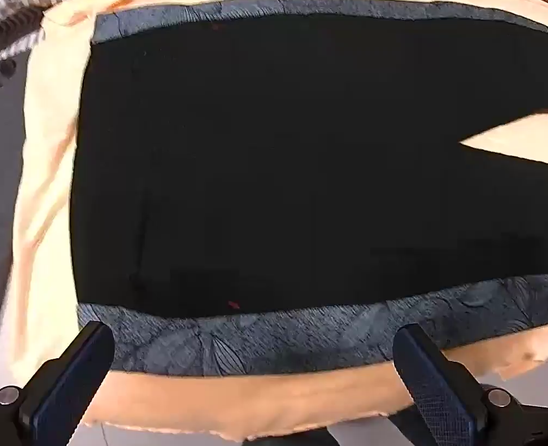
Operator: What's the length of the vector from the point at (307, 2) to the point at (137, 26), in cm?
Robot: About 18.2 centimeters
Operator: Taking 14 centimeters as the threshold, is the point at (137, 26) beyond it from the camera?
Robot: Yep
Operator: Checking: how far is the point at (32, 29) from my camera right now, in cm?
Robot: About 29.1 centimeters
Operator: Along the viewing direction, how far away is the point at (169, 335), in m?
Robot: About 0.231 meters
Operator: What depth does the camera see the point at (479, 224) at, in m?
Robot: About 0.259 meters
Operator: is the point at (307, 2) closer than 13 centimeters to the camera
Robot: Nope
